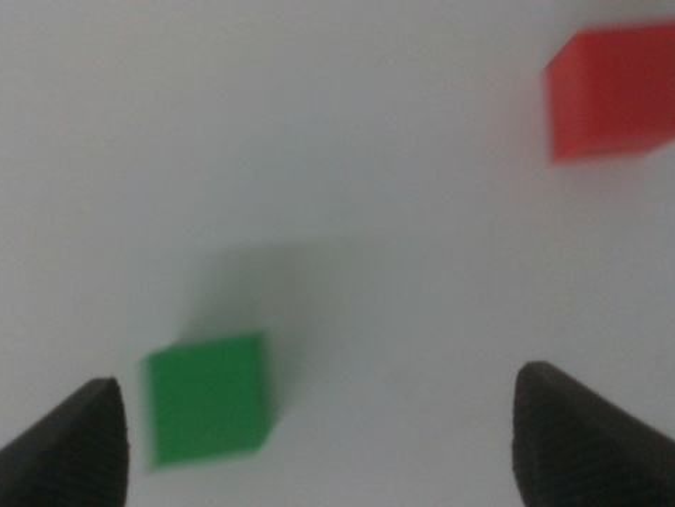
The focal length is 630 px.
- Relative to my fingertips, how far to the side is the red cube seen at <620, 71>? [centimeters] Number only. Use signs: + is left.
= -13.7
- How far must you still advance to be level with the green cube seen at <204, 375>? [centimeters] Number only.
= 14.6
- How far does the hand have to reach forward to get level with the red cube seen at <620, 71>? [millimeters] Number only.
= 196
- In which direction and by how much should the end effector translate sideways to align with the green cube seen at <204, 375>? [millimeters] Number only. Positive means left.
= 50
